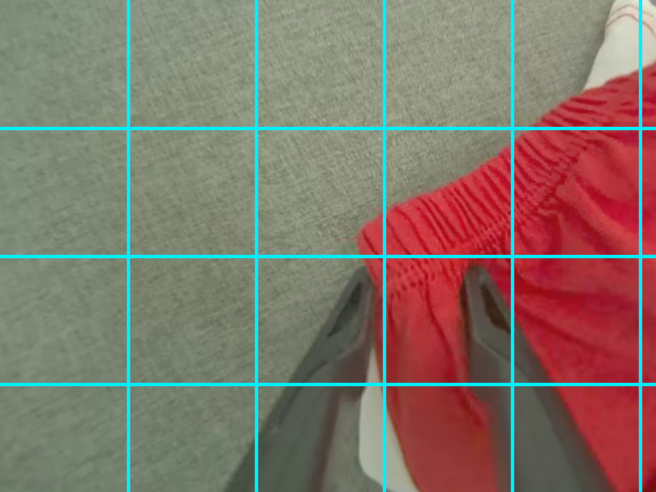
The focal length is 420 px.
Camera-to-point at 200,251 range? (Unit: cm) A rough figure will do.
approximately 11 cm
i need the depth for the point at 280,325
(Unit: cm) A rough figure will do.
approximately 11 cm
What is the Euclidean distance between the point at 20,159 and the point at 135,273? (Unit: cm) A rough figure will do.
approximately 4 cm
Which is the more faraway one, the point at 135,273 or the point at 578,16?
the point at 578,16
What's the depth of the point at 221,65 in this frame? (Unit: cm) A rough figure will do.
approximately 12 cm
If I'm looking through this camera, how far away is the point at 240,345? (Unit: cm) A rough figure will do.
approximately 10 cm
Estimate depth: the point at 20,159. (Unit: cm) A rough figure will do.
approximately 11 cm
